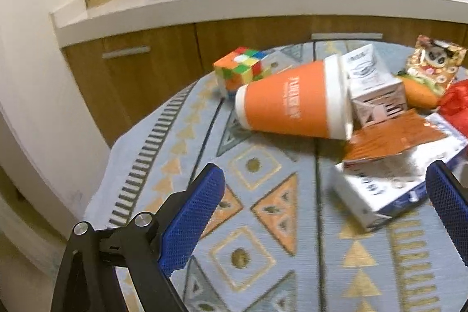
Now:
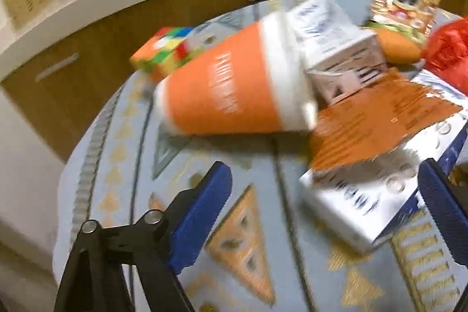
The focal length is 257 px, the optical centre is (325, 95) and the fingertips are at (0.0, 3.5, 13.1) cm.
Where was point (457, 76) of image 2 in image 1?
[460, 121]
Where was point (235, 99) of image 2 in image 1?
[298, 110]
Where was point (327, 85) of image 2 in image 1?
[363, 113]
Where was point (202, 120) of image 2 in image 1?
[269, 121]
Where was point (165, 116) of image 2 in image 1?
[240, 113]
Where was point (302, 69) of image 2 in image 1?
[348, 98]
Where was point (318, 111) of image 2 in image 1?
[353, 129]
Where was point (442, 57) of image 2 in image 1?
[451, 106]
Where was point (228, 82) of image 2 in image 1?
[295, 97]
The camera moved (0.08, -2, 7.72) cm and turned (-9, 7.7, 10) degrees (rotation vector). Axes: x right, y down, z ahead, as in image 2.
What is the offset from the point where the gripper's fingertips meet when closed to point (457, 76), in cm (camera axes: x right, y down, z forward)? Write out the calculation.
In image 1: (460, 121)
Lens distortion: too large to triangulate
Depth ≈ 19.7 cm
Right of the camera ≈ 11.2 cm
Down from the camera ≈ -1.6 cm
From the fingertips = (right, down, depth) - fingertips = (11.2, -1.6, 19.7) - (0.0, 3.5, 13.1) = (11.2, -5.1, 6.6) cm
Is that point where the fingertips would close? no
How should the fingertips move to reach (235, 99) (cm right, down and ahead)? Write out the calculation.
In image 1: (298, 110)
Lens distortion: too large to triangulate
Depth ≈ 16.3 cm
Right of the camera ≈ -6.0 cm
Down from the camera ≈ 0.3 cm
From the fingertips = (right, down, depth) - fingertips = (-6.0, 0.3, 16.3) - (0.0, 3.5, 13.1) = (-6.0, -3.2, 3.2) cm
Is that point where the fingertips would close? no
